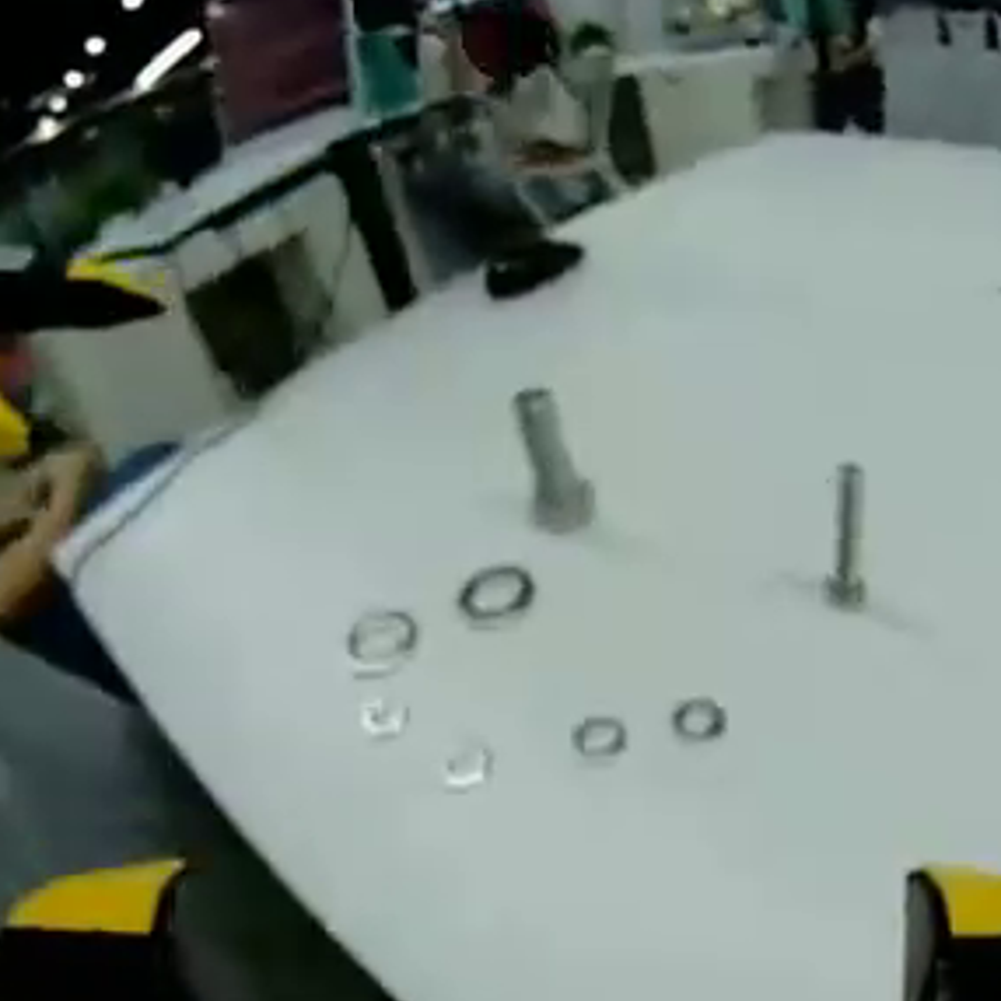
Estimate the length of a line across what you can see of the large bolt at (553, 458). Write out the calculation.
Actual size ≈ 7.0 cm
Opposite edges: (541, 390), (568, 534)
Size in pixels = sqrt((568 - 541)^2 + (534 - 390)^2) = 147 px
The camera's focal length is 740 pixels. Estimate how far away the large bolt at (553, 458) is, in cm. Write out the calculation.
Depth = focal length * actual size / size in pixels = 740 * 7.0 / 147 = 35.2 cm
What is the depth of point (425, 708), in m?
0.288
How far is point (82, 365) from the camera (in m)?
1.811
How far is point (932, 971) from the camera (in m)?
0.066
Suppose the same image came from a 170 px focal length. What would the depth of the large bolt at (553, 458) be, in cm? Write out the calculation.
Depth = focal length * actual size / size in pixels = 170 * 7.0 / 147 = 8.1 cm
